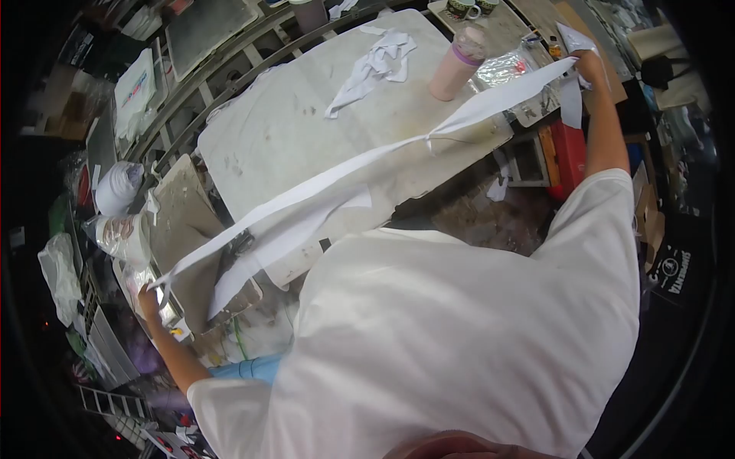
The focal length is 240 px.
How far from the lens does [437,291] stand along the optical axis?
0.800 ft

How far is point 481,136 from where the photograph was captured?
0.59m

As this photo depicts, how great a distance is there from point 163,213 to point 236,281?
390 mm

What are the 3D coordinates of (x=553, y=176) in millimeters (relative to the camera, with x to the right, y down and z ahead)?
(967, -251, 945)

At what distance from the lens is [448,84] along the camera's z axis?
19.31 inches

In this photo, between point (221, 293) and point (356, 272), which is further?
point (221, 293)

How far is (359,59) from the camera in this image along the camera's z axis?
548 mm

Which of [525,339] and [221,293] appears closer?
[525,339]

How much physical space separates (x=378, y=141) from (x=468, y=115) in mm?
264

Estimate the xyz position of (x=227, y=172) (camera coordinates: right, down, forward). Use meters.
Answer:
(-0.415, -0.153, 0.598)

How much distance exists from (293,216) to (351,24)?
2.170 feet

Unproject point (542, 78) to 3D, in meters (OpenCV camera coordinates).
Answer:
(0.364, -0.307, 0.323)

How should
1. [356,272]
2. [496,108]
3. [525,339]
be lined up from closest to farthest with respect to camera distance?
[525,339], [356,272], [496,108]

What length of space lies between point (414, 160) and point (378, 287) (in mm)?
409

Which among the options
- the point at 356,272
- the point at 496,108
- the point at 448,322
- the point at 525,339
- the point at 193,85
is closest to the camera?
the point at 525,339

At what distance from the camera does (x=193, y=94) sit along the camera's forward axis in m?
0.64

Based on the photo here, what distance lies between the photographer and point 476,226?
141.9cm

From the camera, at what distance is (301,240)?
0.63m

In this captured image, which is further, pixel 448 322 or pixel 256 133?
pixel 256 133

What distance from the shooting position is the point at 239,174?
1.969ft

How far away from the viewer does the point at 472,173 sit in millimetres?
1362

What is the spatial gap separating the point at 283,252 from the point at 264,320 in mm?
1169

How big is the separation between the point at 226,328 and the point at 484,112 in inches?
78.46
